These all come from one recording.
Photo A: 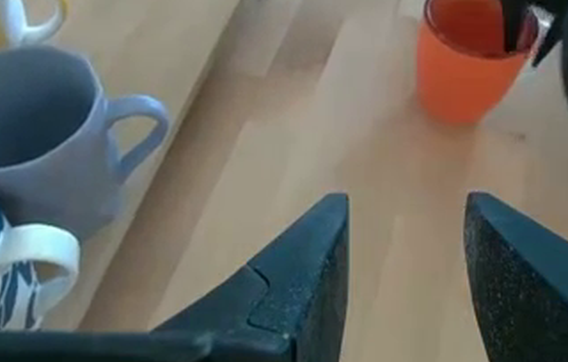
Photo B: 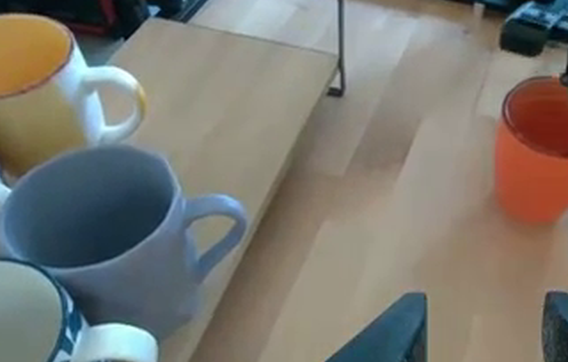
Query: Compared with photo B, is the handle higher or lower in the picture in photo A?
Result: higher
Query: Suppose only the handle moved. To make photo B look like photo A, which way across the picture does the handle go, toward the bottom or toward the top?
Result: toward the top
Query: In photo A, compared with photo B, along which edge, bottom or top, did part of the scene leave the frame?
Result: top
